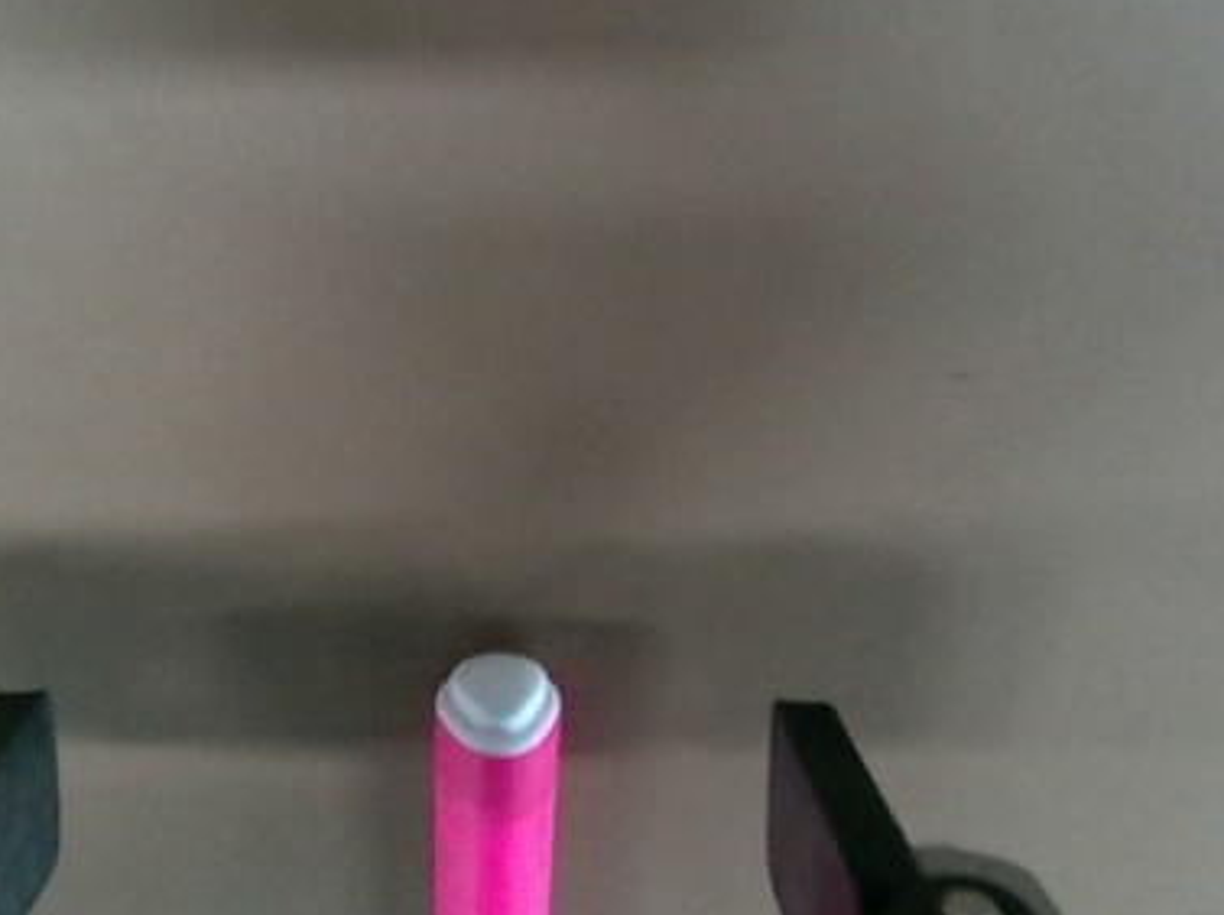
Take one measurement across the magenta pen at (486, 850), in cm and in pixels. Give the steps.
True size ≈ 1.5 cm
Edge pixels: (436, 850), (553, 850)
Size in pixels = 553 - 436 = 117 px
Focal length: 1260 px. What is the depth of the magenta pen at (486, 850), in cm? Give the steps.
Distance from the camera = focal length · true size / size in pixels = 1260 · 1.5 / 117 = 16.2 cm
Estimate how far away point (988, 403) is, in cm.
14.9
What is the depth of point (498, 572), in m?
0.158
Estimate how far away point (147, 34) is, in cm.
13.2
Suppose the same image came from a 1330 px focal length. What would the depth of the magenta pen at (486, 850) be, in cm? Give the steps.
Distance from the camera = focal length · true size / size in pixels = 1330 · 1.5 / 117 = 17.1 cm
